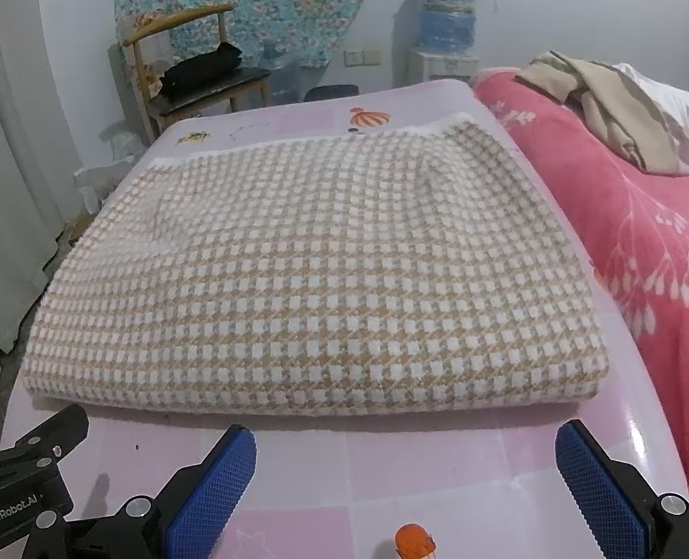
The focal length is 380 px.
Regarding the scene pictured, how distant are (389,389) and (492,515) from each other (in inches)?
3.51

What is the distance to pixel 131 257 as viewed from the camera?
279 millimetres

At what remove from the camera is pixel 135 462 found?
0.636ft

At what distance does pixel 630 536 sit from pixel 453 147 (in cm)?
34.9

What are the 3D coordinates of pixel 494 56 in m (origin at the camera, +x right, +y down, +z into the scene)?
(0.623, -1.049, 1.383)

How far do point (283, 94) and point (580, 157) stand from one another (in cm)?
148.4

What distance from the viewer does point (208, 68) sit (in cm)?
108.0

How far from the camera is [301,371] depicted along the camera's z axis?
0.638ft

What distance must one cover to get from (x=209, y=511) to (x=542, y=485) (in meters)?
0.172

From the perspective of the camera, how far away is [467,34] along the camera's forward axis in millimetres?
1258

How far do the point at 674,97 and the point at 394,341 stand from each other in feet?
2.045

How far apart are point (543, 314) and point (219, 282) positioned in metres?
0.203

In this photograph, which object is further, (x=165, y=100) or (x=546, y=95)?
(x=165, y=100)

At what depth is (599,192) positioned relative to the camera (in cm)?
29.7

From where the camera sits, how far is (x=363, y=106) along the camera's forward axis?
54.6cm

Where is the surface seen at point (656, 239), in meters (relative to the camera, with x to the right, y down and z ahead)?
(0.266, -0.045, 0.238)

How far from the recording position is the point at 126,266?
27.0 centimetres

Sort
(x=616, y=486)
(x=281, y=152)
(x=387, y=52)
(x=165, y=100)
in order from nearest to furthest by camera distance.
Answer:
(x=616, y=486) → (x=281, y=152) → (x=165, y=100) → (x=387, y=52)

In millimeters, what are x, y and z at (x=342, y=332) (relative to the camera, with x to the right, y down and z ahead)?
(-1, 29, 204)

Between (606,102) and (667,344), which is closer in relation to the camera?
(667,344)

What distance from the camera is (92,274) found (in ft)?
0.898

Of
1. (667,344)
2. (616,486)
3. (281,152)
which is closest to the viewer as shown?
(616,486)
